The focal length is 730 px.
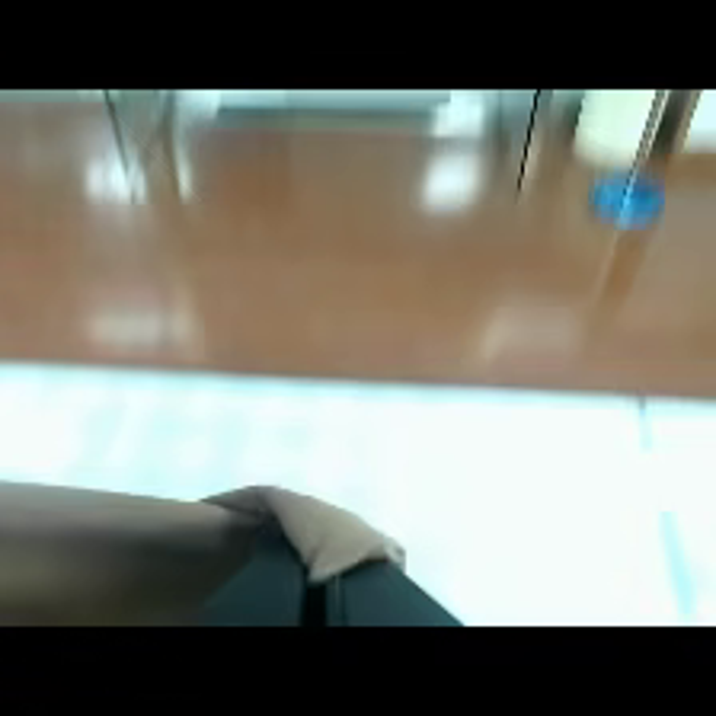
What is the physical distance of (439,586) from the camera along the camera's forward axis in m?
0.588
